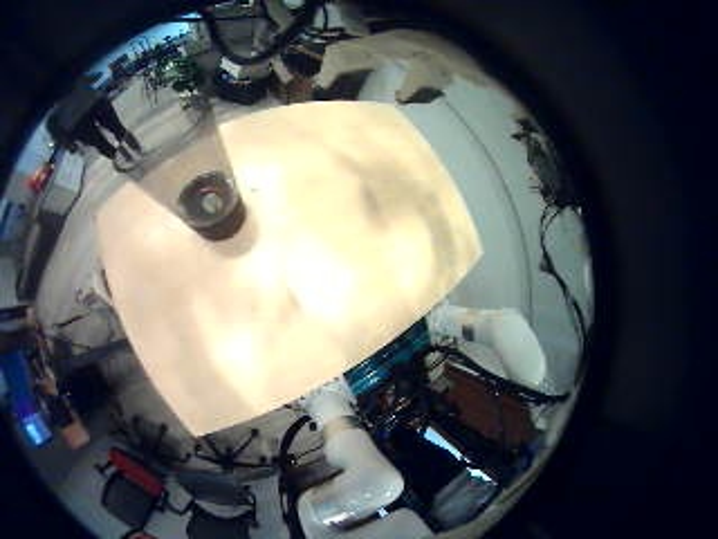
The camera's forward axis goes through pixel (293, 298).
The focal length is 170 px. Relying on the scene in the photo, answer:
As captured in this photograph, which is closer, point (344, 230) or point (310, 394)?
point (344, 230)

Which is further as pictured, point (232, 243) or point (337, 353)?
point (337, 353)

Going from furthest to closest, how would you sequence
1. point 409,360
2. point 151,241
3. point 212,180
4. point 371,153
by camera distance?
point 409,360, point 371,153, point 151,241, point 212,180

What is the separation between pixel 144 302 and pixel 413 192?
789mm

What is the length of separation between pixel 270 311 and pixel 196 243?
22.0 centimetres

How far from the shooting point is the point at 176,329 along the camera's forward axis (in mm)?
327

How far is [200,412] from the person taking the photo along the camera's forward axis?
1.119 ft

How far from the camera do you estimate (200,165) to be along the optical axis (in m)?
0.134

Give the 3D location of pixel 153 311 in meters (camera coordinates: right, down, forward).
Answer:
(-0.323, 0.028, 0.319)

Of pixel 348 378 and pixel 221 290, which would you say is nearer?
pixel 221 290

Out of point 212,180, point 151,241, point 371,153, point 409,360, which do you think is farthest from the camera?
point 409,360

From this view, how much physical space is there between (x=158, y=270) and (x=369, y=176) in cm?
57.6

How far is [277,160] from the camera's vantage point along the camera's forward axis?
0.333 metres

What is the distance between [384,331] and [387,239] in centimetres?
23.1

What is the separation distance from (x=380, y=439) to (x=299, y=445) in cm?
104.3

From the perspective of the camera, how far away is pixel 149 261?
0.312 m

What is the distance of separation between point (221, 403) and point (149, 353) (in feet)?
0.709

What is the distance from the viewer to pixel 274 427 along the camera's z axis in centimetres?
113.7

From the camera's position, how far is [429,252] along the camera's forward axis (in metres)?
0.391

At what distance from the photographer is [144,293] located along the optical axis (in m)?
0.314

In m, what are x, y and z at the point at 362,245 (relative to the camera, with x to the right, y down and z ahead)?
(0.163, -0.124, 0.365)

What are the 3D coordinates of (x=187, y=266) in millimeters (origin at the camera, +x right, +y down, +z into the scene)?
(-229, -71, 325)

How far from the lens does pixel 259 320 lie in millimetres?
348
